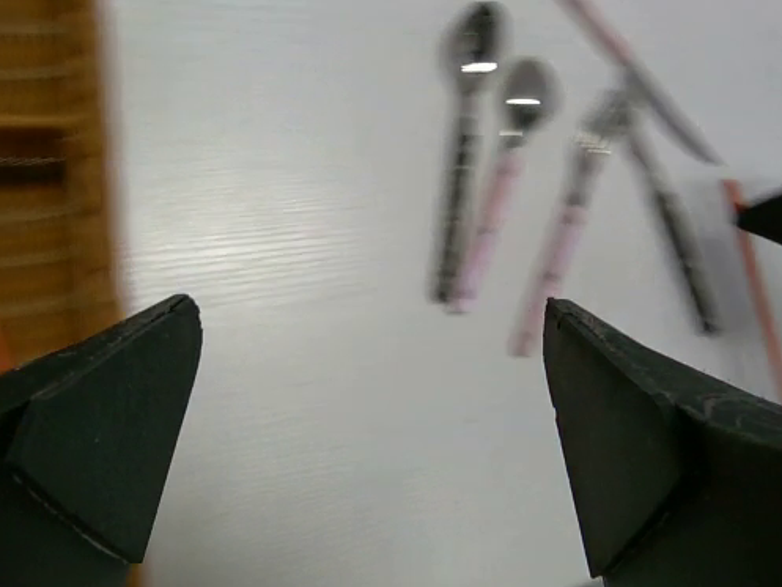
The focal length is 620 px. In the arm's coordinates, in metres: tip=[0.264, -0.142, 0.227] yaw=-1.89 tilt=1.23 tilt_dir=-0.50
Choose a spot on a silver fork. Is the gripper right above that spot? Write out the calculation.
Silver fork: at (603, 125)
Spot straight below the gripper: (202, 378)
Offset right in the picture ≈ 0.289 m
Offset up in the picture ≈ 0.210 m
Picture right, in the arm's axes = (cos(yaw), sin(yaw)) = (cos(-1.89), sin(-1.89)) = (-0.314, -0.949)
Picture up, in the arm's axes = (-sin(yaw), cos(yaw)) = (0.949, -0.314)
Move = offset right × picture right + offset up × picture up = 0.289 × (-0.314, -0.949) + 0.210 × (0.949, -0.314) = (0.109, -0.340) m
Target = tip + move = (0.264, -0.142) + (0.109, -0.340) = (0.373, -0.482) m
Length of the move = √(0.109² + (-0.340)²) = 0.357 m
Lined up (within 0.02 m)? 0.357 ≥ 0.02, so no
